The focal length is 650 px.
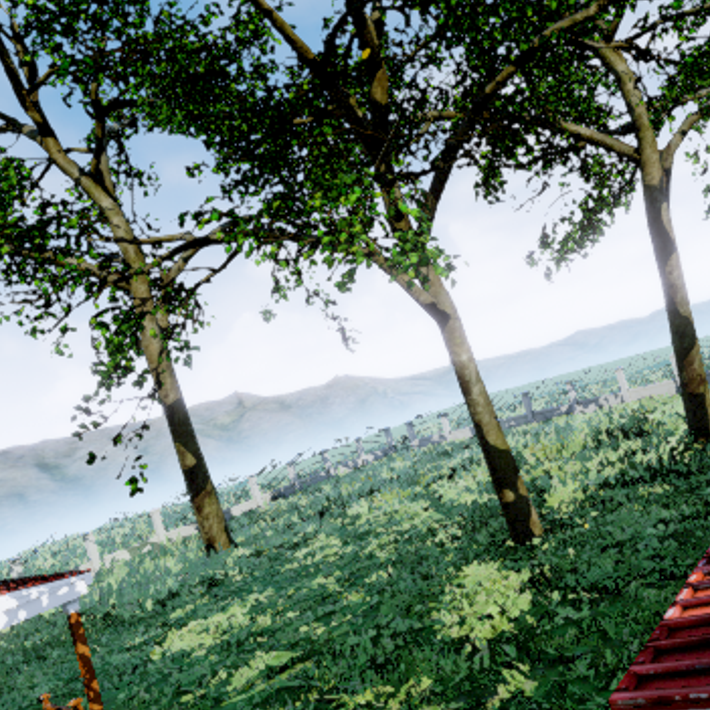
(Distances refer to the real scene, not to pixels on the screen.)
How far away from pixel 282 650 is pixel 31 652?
36.1 ft

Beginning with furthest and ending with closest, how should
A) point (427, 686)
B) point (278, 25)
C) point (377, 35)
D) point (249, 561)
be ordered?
point (249, 561) > point (377, 35) > point (278, 25) > point (427, 686)

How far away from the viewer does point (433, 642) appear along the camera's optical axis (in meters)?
11.2

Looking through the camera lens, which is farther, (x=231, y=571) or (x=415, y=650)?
(x=231, y=571)

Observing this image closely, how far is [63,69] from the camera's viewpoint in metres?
9.72

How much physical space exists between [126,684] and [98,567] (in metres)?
19.0

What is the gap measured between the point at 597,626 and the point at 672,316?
13123mm

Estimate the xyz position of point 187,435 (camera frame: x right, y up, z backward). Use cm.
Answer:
(-662, -326, -2747)

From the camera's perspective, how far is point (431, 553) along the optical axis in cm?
1728

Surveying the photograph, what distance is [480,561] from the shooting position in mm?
15066

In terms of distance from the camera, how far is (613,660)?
8.58 m

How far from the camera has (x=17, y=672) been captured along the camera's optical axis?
19.1m

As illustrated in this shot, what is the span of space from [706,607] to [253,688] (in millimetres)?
11372

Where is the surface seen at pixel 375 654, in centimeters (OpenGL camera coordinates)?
(42, -506, -1110)

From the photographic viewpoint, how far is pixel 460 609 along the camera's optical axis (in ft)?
41.4

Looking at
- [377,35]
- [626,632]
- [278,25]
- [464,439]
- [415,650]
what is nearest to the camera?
[626,632]

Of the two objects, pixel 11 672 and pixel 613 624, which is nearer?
pixel 613 624

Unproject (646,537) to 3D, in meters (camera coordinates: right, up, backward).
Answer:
(6.19, -3.83, -13.08)

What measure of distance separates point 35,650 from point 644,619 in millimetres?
18266

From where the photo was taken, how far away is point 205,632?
16.5 m

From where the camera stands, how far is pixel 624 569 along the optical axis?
454 inches

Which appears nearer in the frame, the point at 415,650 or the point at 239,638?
the point at 415,650

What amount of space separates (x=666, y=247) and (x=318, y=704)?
16595 mm
